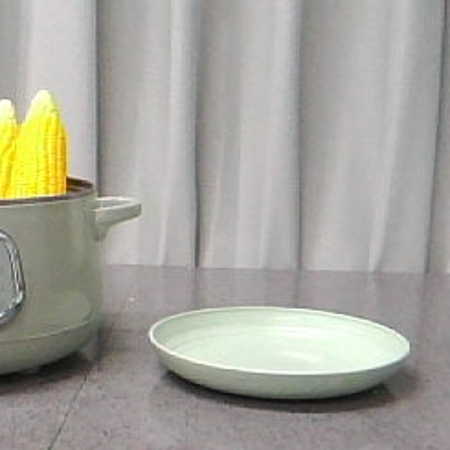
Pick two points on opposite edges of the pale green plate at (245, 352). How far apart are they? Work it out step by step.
Actual size ~ 18.4 cm
Edges: (158, 352), (408, 352)
Size in the image = 408 - 158 = 250 px
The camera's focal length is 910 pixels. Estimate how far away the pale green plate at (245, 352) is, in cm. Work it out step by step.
Distance = focal length * actual size / size in the image = 910 * 18.4 / 250 = 67.0 cm
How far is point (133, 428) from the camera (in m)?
0.589
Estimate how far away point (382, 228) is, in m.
1.109
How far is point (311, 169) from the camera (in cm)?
111.5
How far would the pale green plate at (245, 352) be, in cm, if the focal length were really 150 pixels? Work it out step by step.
Distance = focal length * actual size / size in the image = 150 * 18.4 / 250 = 11.0 cm
